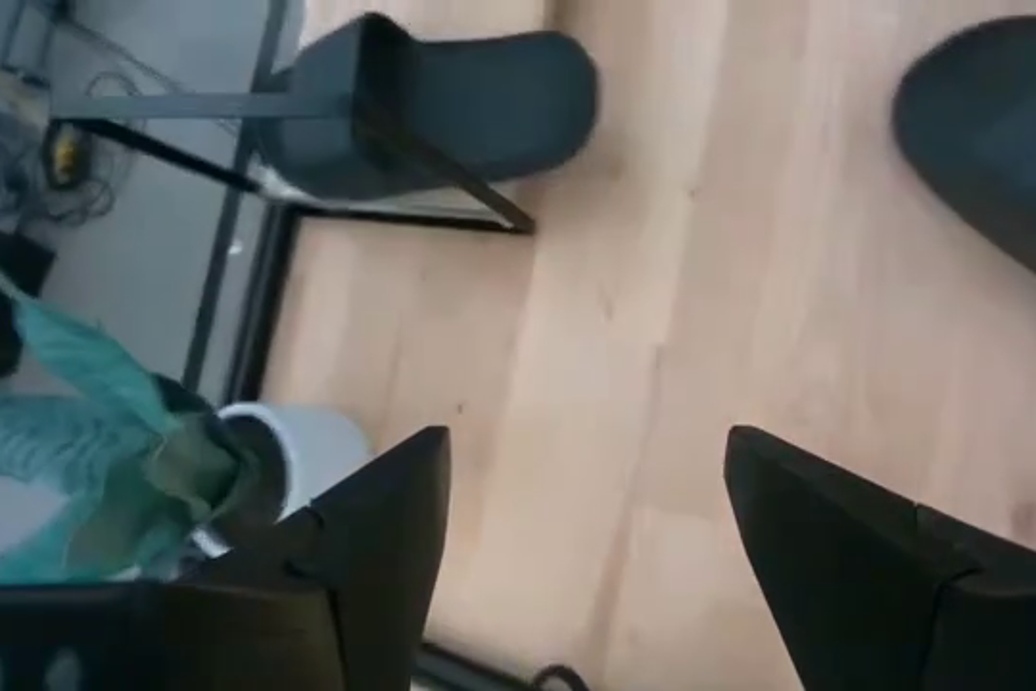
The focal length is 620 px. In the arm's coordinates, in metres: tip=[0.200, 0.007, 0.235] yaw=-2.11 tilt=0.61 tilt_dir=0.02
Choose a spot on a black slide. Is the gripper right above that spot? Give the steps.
Black slide: at (1021, 98)
Where the gripper would land: (717, 450)
Gap right in the image ≈ 0.141 m
Gap up in the image ≈ 0.152 m
Image right, in the arm's axes = (cos(yaw), sin(yaw)) = (cos(-2.11), sin(-2.11)) = (-0.513, -0.858)
Image up, in the arm's axes = (-sin(yaw), cos(yaw)) = (0.858, -0.513)
Move = gap right × image right + gap up × image up = 0.141 × (-0.513, -0.858) + 0.152 × (0.858, -0.513) = (0.058, -0.199) m
Target = tip + move = (0.200, 0.007) + (0.058, -0.199) = (0.258, -0.192) m
Length of the move = √(0.058² + (-0.199)²) = 0.207 m
Lined up (within 0.02 m)? 0.207 ≥ 0.02, so no
